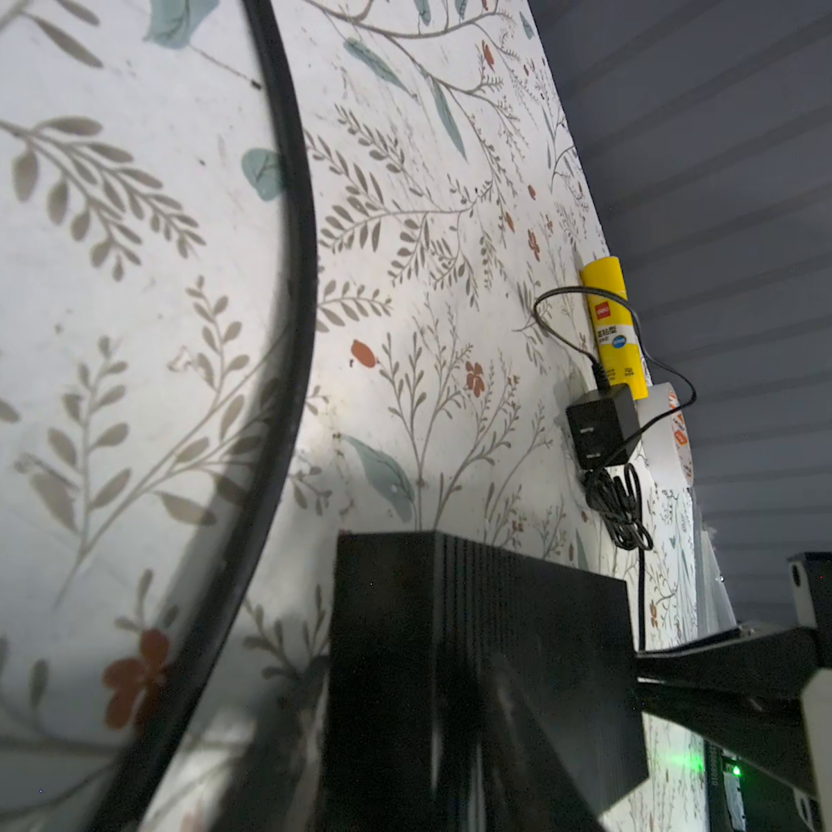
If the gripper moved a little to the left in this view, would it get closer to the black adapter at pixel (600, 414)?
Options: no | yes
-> no
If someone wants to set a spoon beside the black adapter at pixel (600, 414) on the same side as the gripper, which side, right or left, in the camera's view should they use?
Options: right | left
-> left
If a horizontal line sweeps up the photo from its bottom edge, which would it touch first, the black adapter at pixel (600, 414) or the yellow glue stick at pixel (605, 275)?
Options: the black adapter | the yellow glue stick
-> the black adapter
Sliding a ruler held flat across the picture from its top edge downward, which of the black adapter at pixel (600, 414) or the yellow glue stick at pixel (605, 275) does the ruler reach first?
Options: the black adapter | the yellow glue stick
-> the yellow glue stick
